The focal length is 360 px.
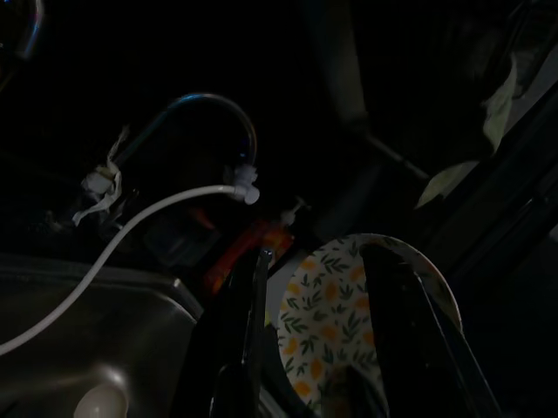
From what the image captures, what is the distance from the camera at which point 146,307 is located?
60.3 centimetres

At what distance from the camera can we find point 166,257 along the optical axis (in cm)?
64.4

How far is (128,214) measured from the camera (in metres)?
0.57

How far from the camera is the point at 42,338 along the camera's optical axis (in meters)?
0.47

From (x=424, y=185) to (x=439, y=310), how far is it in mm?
596

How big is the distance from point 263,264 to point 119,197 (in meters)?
0.41

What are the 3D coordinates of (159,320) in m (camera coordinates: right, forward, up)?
(-0.215, 0.621, -0.201)

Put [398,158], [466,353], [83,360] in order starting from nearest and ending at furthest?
[466,353], [83,360], [398,158]

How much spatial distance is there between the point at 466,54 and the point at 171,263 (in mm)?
566

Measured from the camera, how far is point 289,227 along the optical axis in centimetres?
73.3

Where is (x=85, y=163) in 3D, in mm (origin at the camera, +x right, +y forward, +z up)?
(-267, 476, 60)

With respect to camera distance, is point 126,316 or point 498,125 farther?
point 126,316

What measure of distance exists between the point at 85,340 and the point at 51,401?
0.09m

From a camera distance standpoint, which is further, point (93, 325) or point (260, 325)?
point (93, 325)

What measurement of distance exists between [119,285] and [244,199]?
232 millimetres

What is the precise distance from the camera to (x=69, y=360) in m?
0.53

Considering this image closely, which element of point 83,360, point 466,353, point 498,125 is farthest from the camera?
point 83,360

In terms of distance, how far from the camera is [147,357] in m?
0.61

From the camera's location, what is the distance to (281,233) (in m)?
0.70

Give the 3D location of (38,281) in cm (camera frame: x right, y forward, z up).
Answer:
(-29.3, 42.2, -9.0)

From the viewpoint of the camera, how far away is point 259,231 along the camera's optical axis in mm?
688

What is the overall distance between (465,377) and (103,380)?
656mm

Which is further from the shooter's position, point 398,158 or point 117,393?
point 398,158
